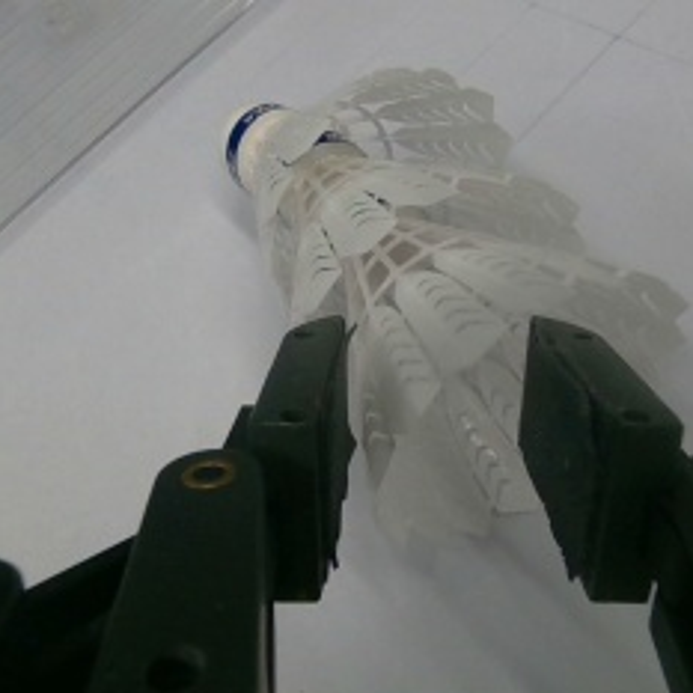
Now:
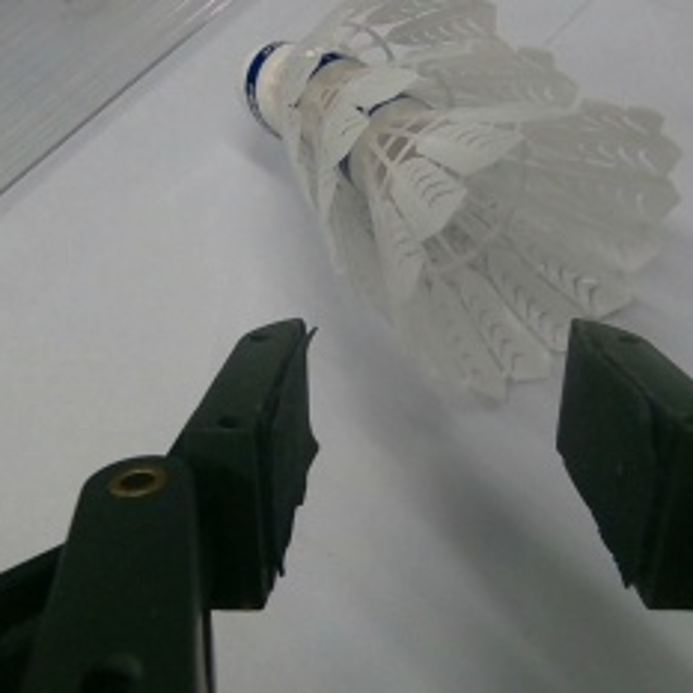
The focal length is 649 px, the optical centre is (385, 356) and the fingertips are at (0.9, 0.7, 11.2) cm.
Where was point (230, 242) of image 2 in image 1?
[210, 320]
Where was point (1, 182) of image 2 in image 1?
out of view
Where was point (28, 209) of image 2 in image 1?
[7, 266]
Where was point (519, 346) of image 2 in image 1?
[506, 471]
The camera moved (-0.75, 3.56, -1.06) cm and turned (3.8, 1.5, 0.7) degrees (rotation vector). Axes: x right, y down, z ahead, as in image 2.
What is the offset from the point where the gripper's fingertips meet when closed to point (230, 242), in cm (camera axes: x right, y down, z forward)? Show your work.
Match in image 1: (210, 320)
Lens distortion: small
Corrected for the turn = (210, 320) rotated by (-3.8, -1.5, -0.7) degrees = (192, 365)
Disparity in y = 365 - 242 = 123 px
Pixels from centre = 365 - 356 = 9 px
Depth = (focal length · move down - pixels from centre · move ahead) / disparity = (649 · 3.56 - 9 · (-1.06)) / 123 = (2310.44 - (-9.54)) / 123 = 2319.98 / 123 = 18.9 cm
Right of the camera = (x - centre x) · depth / focal length = (230 - 385) · 18.9 / 649 = -4.5 cm
Down from the camera = (y - centre y) · depth / focal length = (242 - 356) · 18.9 / 649 = -3.3 cm
Offset = (right, down, depth) - fingertips = (-4.5, -3.3, 18.9) - (0.9, 0.7, 11.2) = (-5.4, -4.0, 7.7) cm
Between the fingers? no
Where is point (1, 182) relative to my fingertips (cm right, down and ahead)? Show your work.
Match in image 1: out of view, so can't triangulate
Depth ≈ 22.4 cm
Right of the camera ≈ -13.4 cm
Down from the camera ≈ -6.1 cm
Offset = (right, down, depth) - fingertips = (-13.4, -6.1, 22.4) - (0.9, 0.7, 11.2) = (-14.3, -6.8, 11.2) cm
Between the fingers? no
